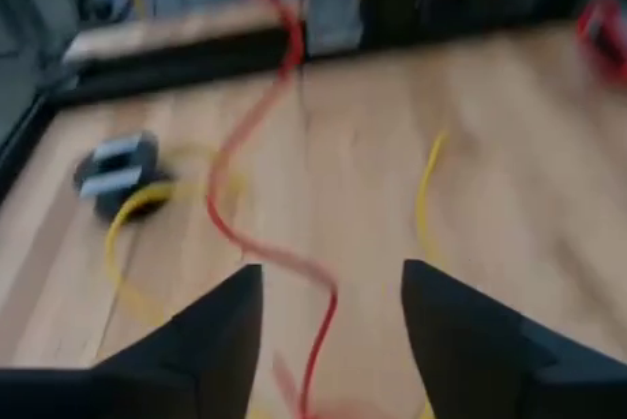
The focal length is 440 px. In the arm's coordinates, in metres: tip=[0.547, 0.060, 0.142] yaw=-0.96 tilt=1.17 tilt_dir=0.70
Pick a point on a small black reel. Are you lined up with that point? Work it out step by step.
Small black reel: pixel (120, 167)
Spot straight below the gripper: below the picture
Offset right in the picture ≈ -0.167 m
Offset up in the picture ≈ 0.194 m
Picture right, in the arm's axes = (cos(yaw), sin(yaw)) = (cos(-0.96), sin(-0.96)) = (0.574, -0.819)
Picture up, in the arm's axes = (-sin(yaw), cos(yaw)) = (0.819, 0.574)
Move = offset right * picture right + offset up * picture up = -0.167 * (0.574, -0.819) + 0.194 * (0.819, 0.574) = (0.063, 0.248) m
Target = tip + move = (0.547, 0.060) + (0.063, 0.248) = (0.610, 0.308) m
Length of the move = sqrt(0.063^2 + 0.248^2) = 0.256 m
Lined up (within 0.02 m)? 0.256 >= 0.02, so no
